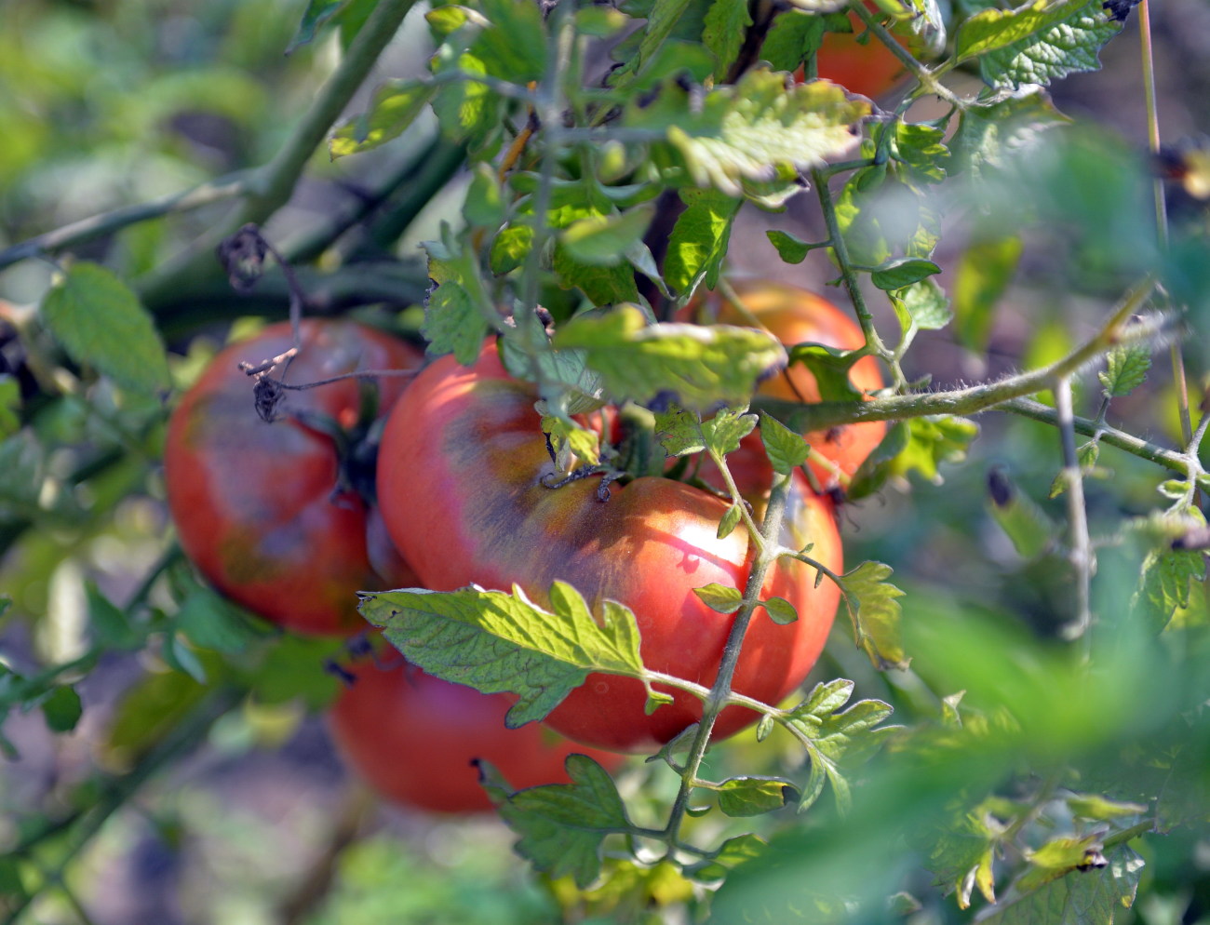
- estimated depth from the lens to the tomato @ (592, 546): 30.2 centimetres
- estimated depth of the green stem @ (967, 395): 28.5 centimetres
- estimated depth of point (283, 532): 37.8 centimetres
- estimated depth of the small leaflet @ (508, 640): 28.7 centimetres
